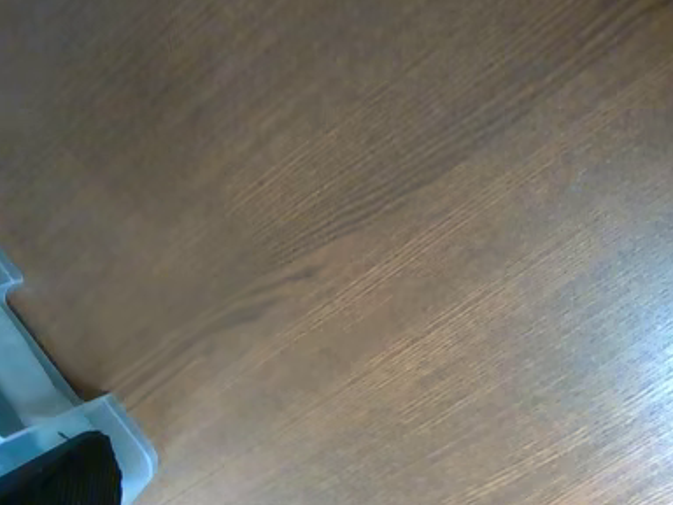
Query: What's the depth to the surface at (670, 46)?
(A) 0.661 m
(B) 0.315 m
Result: B
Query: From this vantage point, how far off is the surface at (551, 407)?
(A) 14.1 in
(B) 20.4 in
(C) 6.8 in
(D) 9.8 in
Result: A
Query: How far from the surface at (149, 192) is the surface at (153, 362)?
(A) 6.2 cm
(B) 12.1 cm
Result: B
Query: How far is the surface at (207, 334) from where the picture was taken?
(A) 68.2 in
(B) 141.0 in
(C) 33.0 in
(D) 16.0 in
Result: D
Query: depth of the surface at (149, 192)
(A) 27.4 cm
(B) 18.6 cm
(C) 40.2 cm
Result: C
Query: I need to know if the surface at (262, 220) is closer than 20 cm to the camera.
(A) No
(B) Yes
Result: A
